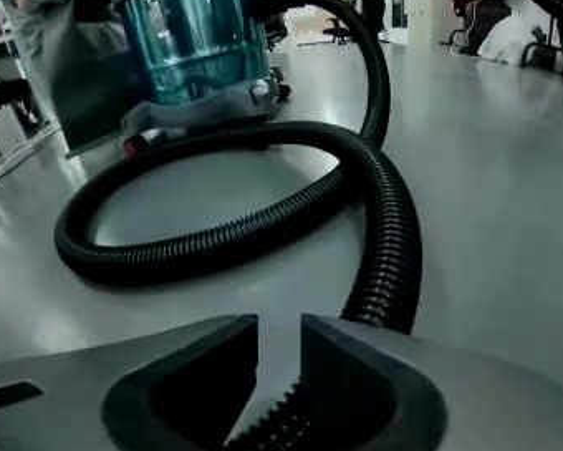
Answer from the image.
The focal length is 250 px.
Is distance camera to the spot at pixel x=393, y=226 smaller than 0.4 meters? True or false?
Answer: true
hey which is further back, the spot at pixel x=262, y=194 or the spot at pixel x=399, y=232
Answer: the spot at pixel x=262, y=194
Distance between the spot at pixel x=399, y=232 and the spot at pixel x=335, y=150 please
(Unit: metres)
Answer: 0.157 meters
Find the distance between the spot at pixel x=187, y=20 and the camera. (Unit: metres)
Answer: 0.347 meters
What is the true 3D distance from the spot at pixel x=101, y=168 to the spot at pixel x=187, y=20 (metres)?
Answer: 0.375 meters
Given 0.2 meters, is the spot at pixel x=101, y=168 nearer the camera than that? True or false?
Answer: false
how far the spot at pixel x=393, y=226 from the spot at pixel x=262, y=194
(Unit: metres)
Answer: 0.182 meters
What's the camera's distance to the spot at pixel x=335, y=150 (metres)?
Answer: 0.296 meters
